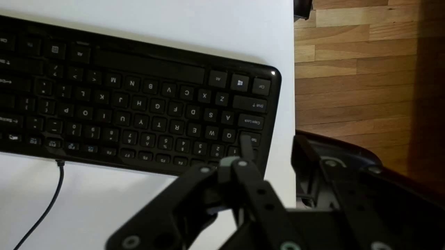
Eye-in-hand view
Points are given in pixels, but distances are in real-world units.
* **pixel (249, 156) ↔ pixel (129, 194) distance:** 22 centimetres
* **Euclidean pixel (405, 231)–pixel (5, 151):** 34 centimetres
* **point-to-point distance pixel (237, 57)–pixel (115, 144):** 16 centimetres
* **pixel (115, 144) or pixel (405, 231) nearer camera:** pixel (405, 231)
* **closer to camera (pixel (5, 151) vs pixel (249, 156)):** pixel (249, 156)
